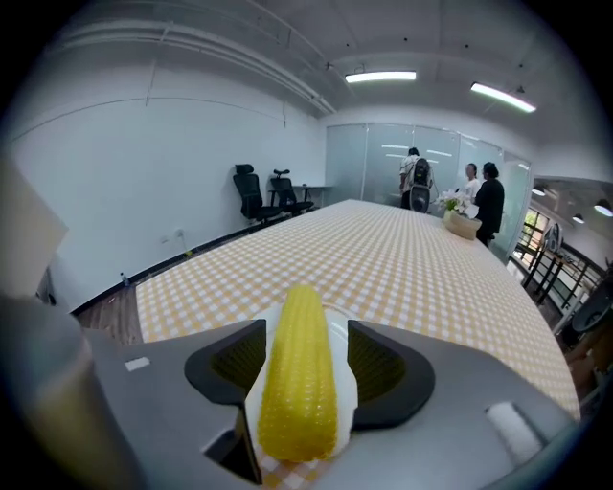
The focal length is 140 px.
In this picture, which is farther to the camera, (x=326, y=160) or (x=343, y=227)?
(x=326, y=160)

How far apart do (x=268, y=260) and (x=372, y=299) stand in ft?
0.644

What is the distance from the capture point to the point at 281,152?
101.71 inches

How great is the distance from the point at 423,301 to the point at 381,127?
4.082m

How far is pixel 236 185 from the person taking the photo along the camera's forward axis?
191.8 centimetres

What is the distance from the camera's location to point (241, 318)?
160mm

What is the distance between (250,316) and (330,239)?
270 mm

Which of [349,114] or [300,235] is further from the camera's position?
[349,114]

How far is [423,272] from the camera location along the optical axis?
24.8 centimetres

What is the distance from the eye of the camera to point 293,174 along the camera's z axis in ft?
9.917

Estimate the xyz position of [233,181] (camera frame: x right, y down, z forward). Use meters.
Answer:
(-1.163, -1.023, 2.016)

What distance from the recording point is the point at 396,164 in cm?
280.2

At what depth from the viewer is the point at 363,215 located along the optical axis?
0.625 metres

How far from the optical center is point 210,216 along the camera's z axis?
6.184 ft

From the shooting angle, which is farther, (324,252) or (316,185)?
(316,185)

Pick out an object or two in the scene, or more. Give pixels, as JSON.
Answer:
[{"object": "corn cob", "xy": [299, 389]}, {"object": "plate", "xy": [348, 380]}]

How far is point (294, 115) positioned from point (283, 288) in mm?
3716

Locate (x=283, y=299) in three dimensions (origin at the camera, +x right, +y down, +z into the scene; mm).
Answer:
(-32, 73, 193)
